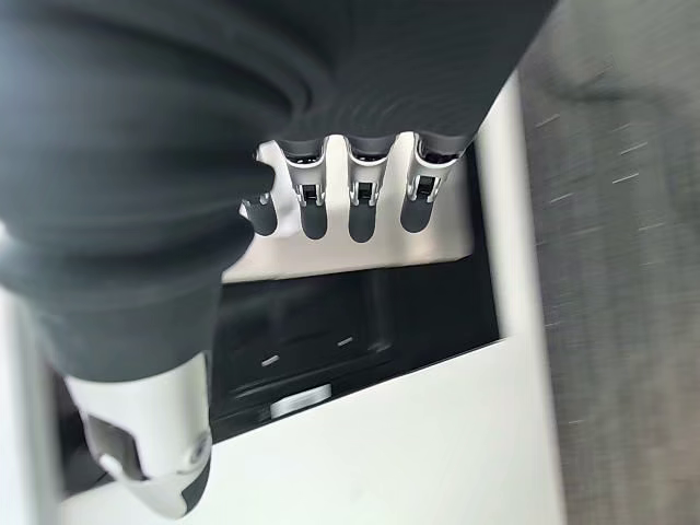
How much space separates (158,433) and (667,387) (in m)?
0.739

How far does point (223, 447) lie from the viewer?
0.301 metres

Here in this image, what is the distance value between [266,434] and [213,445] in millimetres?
48

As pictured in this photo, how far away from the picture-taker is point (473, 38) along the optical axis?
0.060 metres

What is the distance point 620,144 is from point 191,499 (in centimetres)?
72.0

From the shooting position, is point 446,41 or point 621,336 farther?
point 621,336

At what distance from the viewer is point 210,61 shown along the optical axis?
0.149 ft

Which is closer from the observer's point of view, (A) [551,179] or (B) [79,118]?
(B) [79,118]

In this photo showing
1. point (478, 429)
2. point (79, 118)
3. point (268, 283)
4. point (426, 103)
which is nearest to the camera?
point (79, 118)

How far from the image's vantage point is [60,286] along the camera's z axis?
44mm

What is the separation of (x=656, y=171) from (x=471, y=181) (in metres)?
0.284

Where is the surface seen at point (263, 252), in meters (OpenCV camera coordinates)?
(-0.065, -0.025, 0.318)

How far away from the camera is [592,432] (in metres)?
0.628

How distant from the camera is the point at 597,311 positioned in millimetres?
594

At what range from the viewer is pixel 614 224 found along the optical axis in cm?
56.3

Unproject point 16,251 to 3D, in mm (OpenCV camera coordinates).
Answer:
(-41, -4, 45)

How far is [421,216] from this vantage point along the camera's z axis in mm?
183

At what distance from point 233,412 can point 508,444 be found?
0.459 metres

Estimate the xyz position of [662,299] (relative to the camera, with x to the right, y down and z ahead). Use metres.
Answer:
(0.505, 0.030, 0.528)

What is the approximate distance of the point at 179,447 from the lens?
0.083 meters

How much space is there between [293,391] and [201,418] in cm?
26.8

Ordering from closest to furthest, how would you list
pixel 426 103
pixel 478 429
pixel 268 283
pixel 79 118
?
pixel 79 118 → pixel 426 103 → pixel 268 283 → pixel 478 429

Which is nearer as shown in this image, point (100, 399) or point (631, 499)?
point (100, 399)
